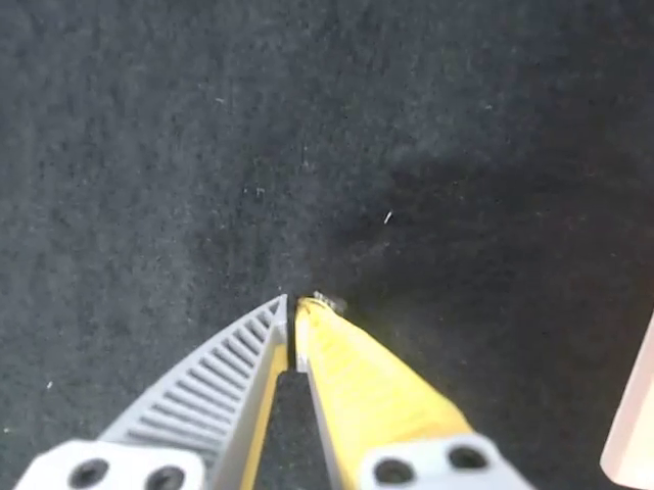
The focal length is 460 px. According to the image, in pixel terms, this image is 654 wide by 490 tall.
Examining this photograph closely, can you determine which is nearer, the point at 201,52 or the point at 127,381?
the point at 201,52

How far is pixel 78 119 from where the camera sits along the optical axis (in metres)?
0.136

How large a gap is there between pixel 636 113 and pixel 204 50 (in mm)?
124

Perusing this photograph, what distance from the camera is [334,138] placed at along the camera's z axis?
135 mm

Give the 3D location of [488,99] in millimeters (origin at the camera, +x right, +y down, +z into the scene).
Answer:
(49, -40, 133)

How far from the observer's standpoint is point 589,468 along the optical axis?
0.521 ft

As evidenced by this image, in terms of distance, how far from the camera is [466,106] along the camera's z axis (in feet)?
0.436

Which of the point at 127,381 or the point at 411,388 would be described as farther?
the point at 127,381

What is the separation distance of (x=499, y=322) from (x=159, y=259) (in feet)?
0.355

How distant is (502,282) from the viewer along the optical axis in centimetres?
14.4

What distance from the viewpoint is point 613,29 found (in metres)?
0.129

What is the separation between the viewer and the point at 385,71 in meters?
0.131

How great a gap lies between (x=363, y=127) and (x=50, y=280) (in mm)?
108

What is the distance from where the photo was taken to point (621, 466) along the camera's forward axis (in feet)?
0.459

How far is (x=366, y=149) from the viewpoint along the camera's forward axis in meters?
0.136

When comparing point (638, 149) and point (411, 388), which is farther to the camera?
point (638, 149)

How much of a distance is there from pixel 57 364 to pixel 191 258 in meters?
0.059

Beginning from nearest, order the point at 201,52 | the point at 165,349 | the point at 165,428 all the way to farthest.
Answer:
the point at 165,428, the point at 201,52, the point at 165,349

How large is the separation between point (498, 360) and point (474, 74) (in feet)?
0.292

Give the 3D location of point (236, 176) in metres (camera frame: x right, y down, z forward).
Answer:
(-0.024, -0.019, 0.138)

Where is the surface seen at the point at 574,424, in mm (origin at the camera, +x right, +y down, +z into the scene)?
(86, 62, 155)

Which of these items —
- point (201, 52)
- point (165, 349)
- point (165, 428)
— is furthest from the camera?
point (165, 349)
